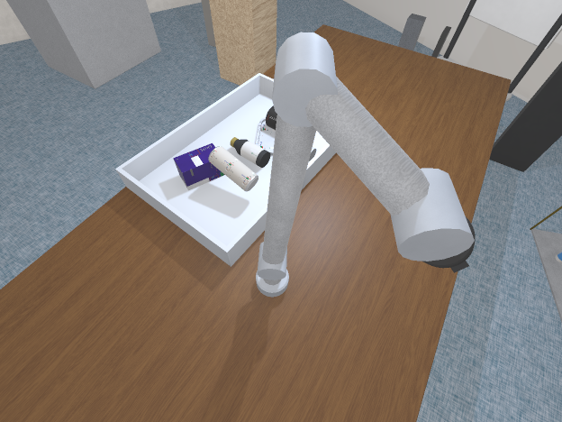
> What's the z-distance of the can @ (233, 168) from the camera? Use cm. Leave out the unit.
73.7
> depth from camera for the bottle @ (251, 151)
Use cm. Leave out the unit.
85.4
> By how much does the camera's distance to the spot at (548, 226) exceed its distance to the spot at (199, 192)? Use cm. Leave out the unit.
72.0
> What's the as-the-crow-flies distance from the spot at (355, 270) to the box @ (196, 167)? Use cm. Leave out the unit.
48.6
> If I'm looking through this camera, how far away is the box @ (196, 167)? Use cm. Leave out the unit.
77.7
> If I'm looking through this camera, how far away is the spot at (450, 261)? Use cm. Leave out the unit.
35.9
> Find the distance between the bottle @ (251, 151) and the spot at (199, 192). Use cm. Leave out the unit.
19.1
